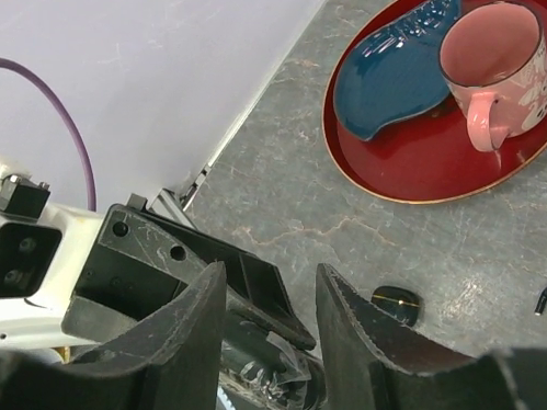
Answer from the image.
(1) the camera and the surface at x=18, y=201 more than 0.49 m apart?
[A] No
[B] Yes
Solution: [A]
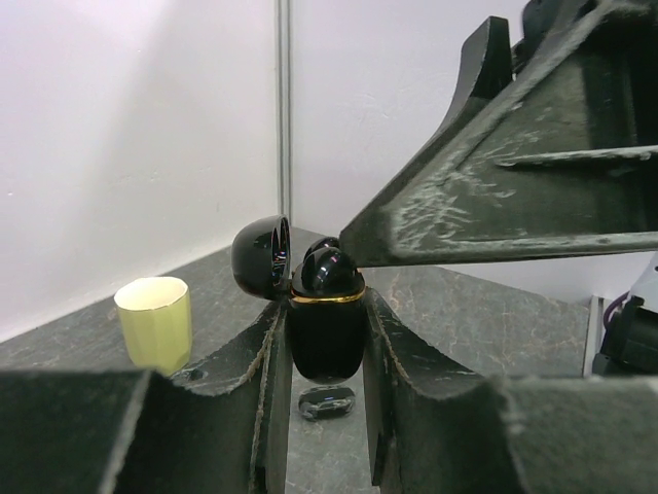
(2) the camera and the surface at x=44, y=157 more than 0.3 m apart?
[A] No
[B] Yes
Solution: [B]
